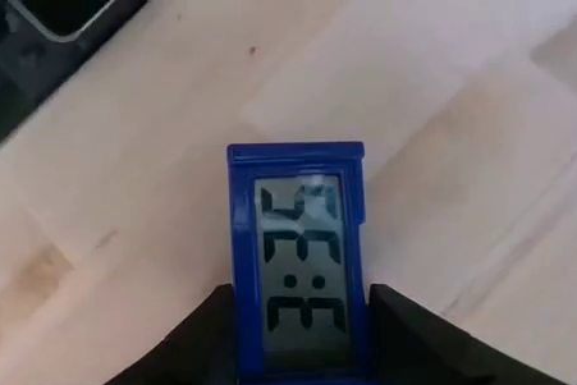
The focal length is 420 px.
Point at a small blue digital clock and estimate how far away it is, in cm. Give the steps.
Location: (302, 262)
Opposite edges: (233, 275), (361, 267)
Span in the image = √((361 - 233)² + (275 - 267)²) = 128 px
Physical span ≈ 3.1 cm
Distance = focal length × physical span / span in the image = 420 × 3.1 / 128 = 10.2 cm
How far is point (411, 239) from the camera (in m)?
0.106
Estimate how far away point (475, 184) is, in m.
0.106
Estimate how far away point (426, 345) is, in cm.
7.2
